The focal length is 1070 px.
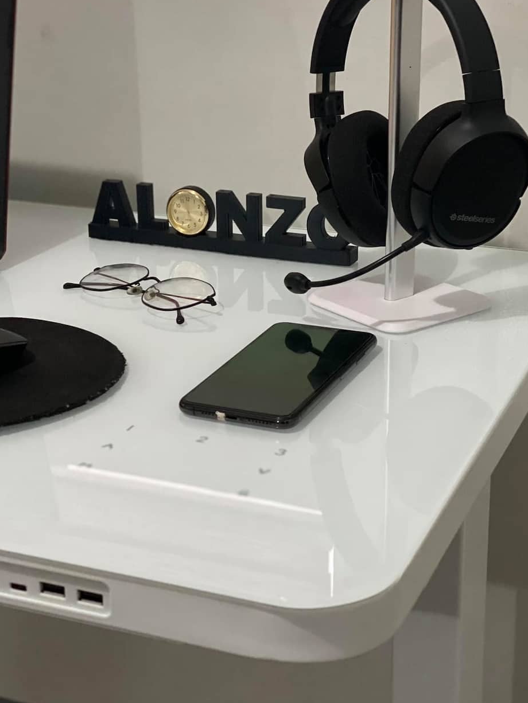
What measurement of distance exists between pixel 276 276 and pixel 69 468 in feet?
1.34

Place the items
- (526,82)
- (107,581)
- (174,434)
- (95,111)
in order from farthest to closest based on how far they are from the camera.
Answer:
(95,111)
(526,82)
(174,434)
(107,581)

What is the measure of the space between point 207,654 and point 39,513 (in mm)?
858

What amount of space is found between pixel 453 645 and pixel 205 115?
68cm

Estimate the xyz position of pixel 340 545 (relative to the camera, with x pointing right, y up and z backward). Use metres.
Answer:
(0.04, -0.11, -0.60)

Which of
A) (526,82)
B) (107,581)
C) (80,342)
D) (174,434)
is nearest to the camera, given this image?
(107,581)

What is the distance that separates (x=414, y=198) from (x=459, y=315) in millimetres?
126

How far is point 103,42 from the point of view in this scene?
1258 millimetres

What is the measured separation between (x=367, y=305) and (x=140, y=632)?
16.9 inches

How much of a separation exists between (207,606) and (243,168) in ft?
2.51

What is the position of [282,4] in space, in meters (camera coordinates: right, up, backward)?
(0.02, 0.38, -1.16)

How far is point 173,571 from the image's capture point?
1.90 feet

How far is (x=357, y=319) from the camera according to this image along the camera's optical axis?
36.2 inches

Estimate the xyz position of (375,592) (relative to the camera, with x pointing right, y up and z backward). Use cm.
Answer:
(6, -12, -56)

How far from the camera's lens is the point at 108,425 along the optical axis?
0.75 metres

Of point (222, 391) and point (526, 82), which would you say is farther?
point (526, 82)

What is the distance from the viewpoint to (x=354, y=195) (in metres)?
0.92

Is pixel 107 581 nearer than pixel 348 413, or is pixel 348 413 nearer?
pixel 107 581

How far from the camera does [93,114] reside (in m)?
1.29

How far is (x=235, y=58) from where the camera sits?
1.20 m

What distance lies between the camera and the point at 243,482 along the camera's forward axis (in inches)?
26.3

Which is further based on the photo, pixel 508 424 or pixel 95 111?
pixel 95 111

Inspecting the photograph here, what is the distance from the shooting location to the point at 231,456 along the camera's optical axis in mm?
702
